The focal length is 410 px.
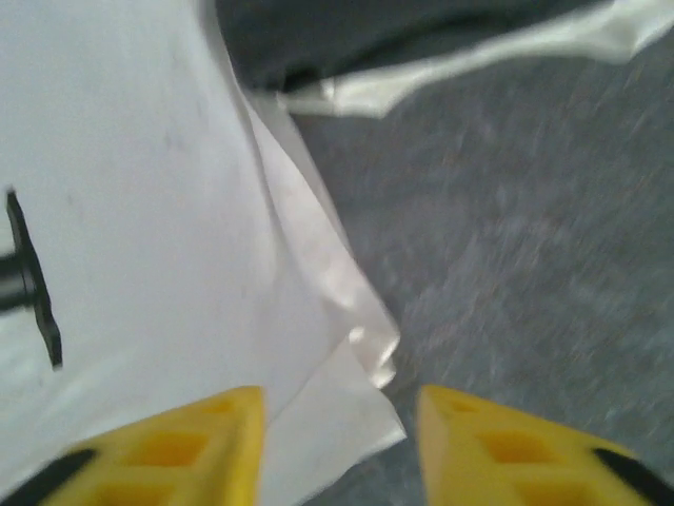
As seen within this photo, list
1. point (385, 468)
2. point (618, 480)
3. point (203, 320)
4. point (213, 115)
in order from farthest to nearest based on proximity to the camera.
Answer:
1. point (213, 115)
2. point (203, 320)
3. point (385, 468)
4. point (618, 480)

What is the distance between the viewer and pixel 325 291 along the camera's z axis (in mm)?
238

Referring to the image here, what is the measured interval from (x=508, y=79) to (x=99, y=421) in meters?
0.316

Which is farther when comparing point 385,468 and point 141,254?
point 141,254

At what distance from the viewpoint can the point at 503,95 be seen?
248 millimetres

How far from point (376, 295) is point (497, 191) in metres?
0.093

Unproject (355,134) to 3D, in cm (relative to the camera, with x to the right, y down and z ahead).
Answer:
(0.9, -7.0, 25.2)

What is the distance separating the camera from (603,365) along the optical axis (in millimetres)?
220

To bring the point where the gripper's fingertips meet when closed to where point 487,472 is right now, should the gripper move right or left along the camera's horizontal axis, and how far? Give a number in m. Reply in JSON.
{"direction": "right", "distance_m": 0.020}

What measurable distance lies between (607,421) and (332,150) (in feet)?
0.699

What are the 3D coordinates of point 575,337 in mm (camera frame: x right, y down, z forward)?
(128, 48, 223)

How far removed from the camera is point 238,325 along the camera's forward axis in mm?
239

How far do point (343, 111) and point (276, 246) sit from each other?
0.092m

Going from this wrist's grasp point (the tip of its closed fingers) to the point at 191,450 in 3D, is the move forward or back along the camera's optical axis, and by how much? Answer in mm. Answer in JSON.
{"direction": "back", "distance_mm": 23}

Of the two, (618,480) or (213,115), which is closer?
(618,480)

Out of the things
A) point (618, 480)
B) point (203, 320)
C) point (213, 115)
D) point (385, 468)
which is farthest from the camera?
point (213, 115)

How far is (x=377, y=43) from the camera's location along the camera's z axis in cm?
20.9

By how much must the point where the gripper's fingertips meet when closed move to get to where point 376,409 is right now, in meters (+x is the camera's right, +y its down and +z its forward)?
(0.019, 0.053, 0.132)

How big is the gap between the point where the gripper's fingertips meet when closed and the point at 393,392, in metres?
0.142

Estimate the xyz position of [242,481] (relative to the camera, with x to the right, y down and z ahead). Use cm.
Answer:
(-1.8, 4.2, 7.3)

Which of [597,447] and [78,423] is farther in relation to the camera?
[78,423]

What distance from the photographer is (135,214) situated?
25.5cm

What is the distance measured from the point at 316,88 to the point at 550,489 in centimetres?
21.8

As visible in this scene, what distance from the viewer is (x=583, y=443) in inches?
2.55

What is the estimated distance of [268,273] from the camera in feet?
0.795

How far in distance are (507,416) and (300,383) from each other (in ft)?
0.562

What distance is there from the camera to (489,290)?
0.231m
